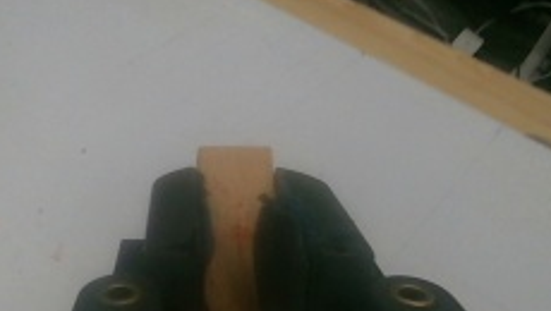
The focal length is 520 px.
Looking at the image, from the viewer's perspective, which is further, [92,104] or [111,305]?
[92,104]

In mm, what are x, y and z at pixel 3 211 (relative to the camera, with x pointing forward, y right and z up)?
(282, -158, -32)

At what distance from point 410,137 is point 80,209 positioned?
9.13 inches

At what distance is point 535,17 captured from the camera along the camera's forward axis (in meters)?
1.611

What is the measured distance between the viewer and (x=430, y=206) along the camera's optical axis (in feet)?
1.127

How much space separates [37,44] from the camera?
394 millimetres

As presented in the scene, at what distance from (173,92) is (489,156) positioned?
0.225 meters

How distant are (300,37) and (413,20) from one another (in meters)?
1.445

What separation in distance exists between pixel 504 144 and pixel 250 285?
34.6cm

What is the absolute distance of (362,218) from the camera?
327mm

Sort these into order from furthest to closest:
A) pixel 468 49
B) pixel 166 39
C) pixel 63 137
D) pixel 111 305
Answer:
pixel 468 49 → pixel 166 39 → pixel 63 137 → pixel 111 305

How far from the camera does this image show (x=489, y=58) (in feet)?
5.575

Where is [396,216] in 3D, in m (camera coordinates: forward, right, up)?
(0.332, 0.072, -0.038)

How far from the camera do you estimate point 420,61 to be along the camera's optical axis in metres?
0.485

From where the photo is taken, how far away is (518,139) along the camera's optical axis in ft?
1.325

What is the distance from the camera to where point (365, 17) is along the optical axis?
523 millimetres

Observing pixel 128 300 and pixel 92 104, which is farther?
pixel 92 104
